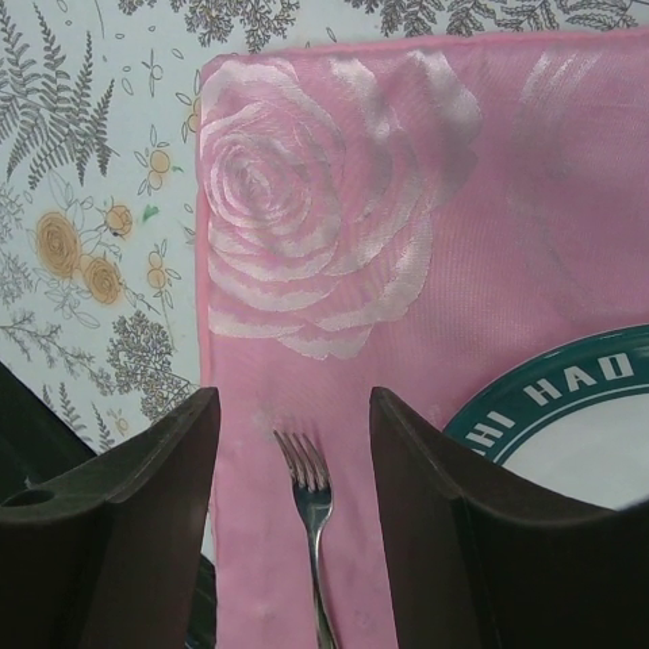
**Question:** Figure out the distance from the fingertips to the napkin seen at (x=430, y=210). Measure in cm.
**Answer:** 9.9 cm

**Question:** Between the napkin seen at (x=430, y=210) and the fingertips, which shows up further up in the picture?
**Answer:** the napkin seen at (x=430, y=210)

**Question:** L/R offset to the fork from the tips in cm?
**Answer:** right by 0.8 cm

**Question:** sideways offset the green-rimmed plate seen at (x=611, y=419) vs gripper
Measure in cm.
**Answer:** right by 11.2 cm

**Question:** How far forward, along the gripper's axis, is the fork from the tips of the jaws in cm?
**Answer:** 3.3 cm

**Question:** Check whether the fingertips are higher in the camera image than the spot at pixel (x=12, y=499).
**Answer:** yes

